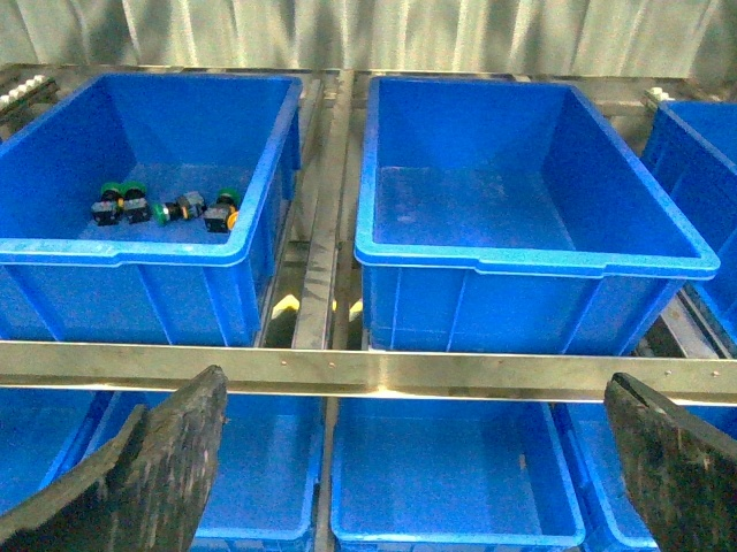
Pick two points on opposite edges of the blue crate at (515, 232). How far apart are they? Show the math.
True span ≈ 35.2 cm
Edges: (358, 212), (689, 222)
Span in pixels = √((689 − 358)² + (222 − 212)²) = 331 px
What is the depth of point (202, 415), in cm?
8.4
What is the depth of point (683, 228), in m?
0.475
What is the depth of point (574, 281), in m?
0.453
